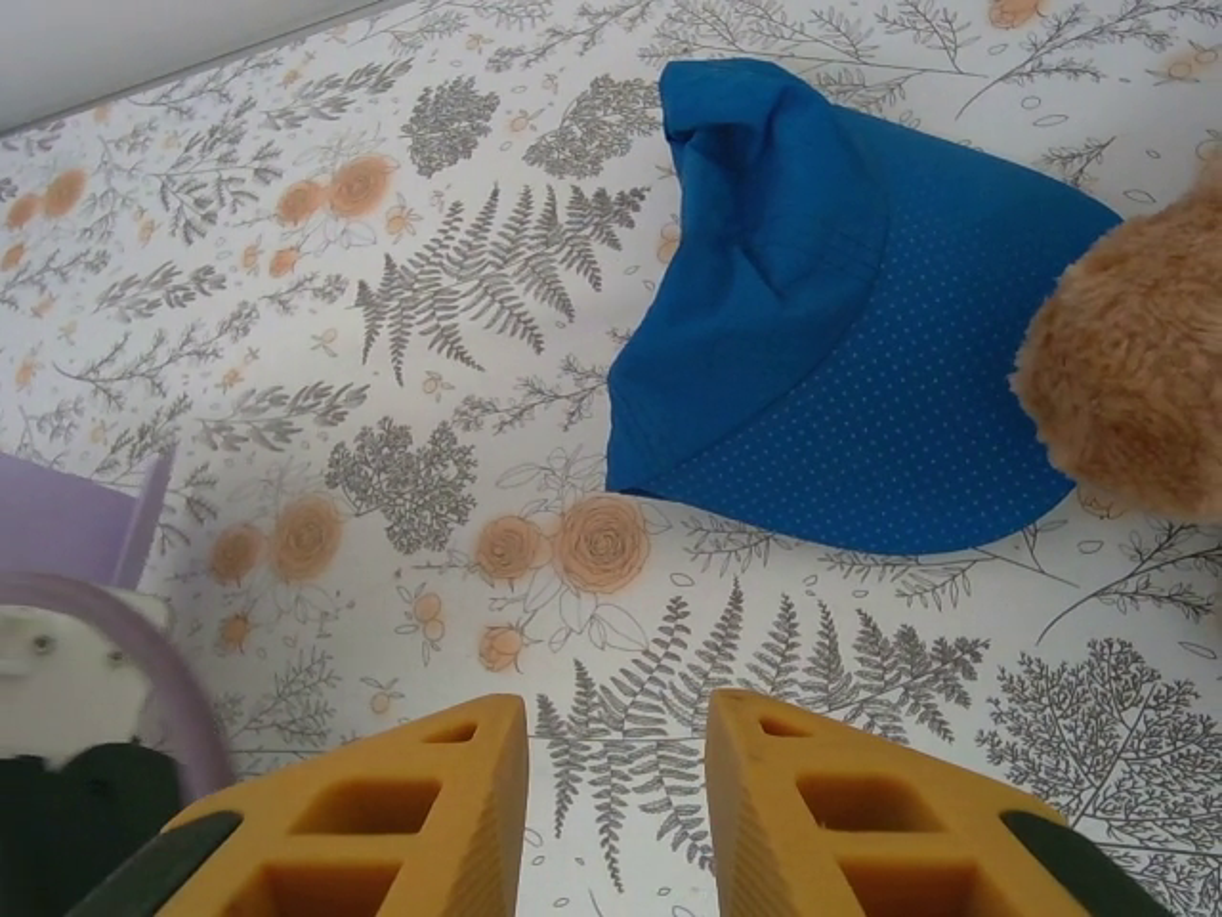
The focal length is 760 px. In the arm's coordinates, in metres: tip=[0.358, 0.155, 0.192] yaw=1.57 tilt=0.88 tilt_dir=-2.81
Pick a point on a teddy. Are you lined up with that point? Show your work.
Teddy: pixel (1137, 363)
Going straight down, the gripper lands at: (812, 735)
Offset right in the picture ≈ 0.085 m
Offset up in the picture ≈ 0.070 m
Picture right, in the arm's axes = (cos(yaw), sin(yaw)) = (cos(1.57), sin(1.57)) = (0.001, 1.000)
Picture up, in the arm's axes = (-sin(yaw), cos(yaw)) = (-1.000, 0.001)
Move = offset right × picture right + offset up × picture up = 0.085 × (0.001, 1.000) + 0.070 × (-1.000, 0.001) = (-0.070, 0.085) m
New position = tip + move = (0.358, 0.155) + (-0.070, 0.085) = (0.288, 0.240) m
Length of the move = √((-0.070)² + 0.085²) = 0.110 m
Lined up (within 0.02 m)? 0.110 ≥ 0.02, so no
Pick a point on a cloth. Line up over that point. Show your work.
Cloth: pixel (841, 325)
Going straight down, the gripper lands at: (812, 735)
Offset right in the picture ≈ 0.027 m
Offset up in the picture ≈ 0.120 m
Picture right, in the arm's axes = (cos(yaw), sin(yaw)) = (cos(1.57), sin(1.57)) = (0.001, 1.000)
Picture up, in the arm's axes = (-sin(yaw), cos(yaw)) = (-1.000, 0.001)
Move = offset right × picture right + offset up × picture up = 0.027 × (0.001, 1.000) + 0.120 × (-1.000, 0.001) = (-0.120, 0.027) m
New position = tip + move = (0.358, 0.155) + (-0.120, 0.027) = (0.238, 0.182) m
Length of the move = √((-0.120)² + 0.027²) = 0.123 m
Already lined up (within 0.02 m)? 0.123 ≥ 0.02, so no
